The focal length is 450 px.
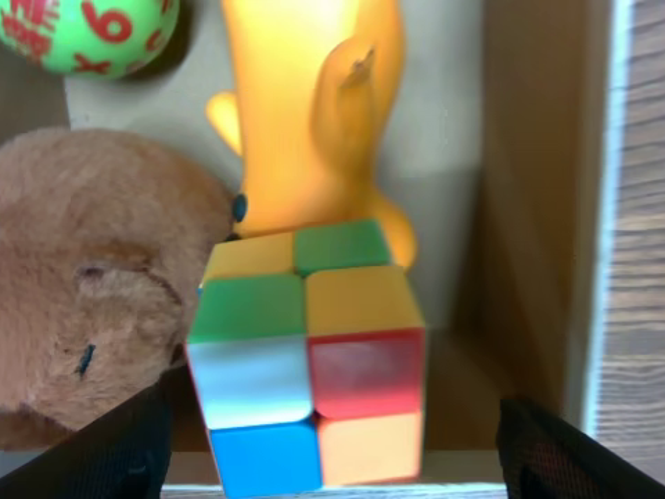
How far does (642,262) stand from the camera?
0.653ft

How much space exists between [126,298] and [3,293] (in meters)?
0.03

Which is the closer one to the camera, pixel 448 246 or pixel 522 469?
pixel 522 469

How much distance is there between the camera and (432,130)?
0.634 feet

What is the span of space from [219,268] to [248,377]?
0.03 metres

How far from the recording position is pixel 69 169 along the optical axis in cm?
12.2

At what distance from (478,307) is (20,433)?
0.17 metres

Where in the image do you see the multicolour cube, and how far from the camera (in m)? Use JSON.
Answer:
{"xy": [311, 362], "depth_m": 0.091}

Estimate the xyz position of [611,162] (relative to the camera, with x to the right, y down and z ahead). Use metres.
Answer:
(0.060, -0.019, 0.095)

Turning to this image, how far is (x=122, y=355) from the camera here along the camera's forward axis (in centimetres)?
11.8

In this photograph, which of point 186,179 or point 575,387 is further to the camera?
point 186,179

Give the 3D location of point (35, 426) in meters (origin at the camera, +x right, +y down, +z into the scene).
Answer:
(-0.074, 0.044, 0.112)

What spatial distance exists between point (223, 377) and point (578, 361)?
0.278ft

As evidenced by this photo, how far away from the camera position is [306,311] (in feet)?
0.31

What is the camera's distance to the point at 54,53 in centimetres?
14.6

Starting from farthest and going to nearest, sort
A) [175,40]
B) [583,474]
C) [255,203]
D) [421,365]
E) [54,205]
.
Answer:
[175,40], [255,203], [54,205], [421,365], [583,474]

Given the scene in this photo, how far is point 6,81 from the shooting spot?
167 mm

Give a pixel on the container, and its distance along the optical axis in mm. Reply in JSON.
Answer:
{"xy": [601, 208], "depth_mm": 98}

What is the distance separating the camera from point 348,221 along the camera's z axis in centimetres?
14.0
